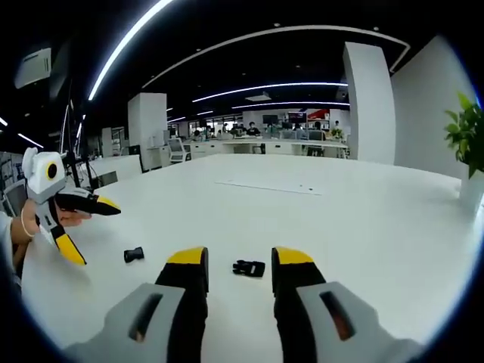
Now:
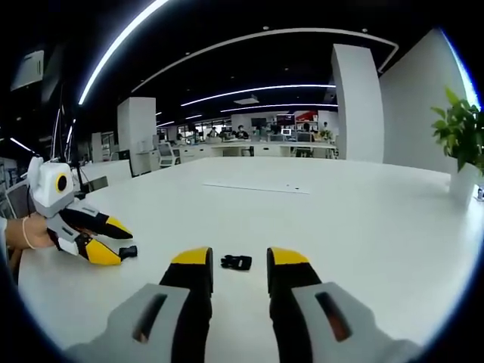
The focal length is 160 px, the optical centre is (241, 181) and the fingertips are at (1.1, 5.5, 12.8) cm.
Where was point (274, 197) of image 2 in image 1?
[285, 197]
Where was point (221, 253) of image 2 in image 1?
[232, 257]
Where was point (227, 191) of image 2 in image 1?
[236, 190]
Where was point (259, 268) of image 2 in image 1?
[269, 272]
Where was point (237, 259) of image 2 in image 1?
[249, 264]
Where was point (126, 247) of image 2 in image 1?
[132, 249]
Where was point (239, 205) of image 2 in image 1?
[250, 205]
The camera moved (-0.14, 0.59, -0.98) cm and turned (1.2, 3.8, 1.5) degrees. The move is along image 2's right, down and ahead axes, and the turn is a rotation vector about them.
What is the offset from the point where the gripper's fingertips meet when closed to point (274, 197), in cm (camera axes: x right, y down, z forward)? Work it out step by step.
Match in image 1: (285, 197)
Lens distortion: small
Without the rotation = (285, 197) rotated by (-1.2, -3.8, -1.5) degrees = (274, 199)
Disparity in y = 199 − 197 = 2 px, too small to triangulate
Depth by eye ≈ 33.5 cm
Right of the camera = (x − centre x) × depth ÷ focal length = (274 − 241) × 33.5 ÷ 160 = 6.9 cm
Down from the camera = (y − centre y) × depth ÷ focal length = (197 − 181) × 33.5 ÷ 160 = 3.4 cm
From the fingertips = (right, down, depth) − fingertips = (6.9, 3.4, 33.5) − (1.1, 5.5, 12.8) = (5.8, -2.1, 20.7) cm
Would the fingertips close on that exact spot? no
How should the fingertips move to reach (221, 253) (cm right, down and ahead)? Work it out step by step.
Match in image 1: (232, 257)
Lens distortion: small
Without the rotation = (232, 257) rotated by (-1.2, -3.8, -1.5) degrees = (223, 262)
Disparity in y = 262 − 253 = 9 px, too small to triangulate
Depth by eye ≈ 17.1 cm
Right of the camera ≈ -2.3 cm
Down from the camera ≈ 8.5 cm
From the fingertips = (right, down, depth) − fingertips = (-2.3, 8.5, 17.1) − (1.1, 5.5, 12.8) = (-3.4, 3.0, 4.3) cm
Would the fingertips close on that exact spot? no
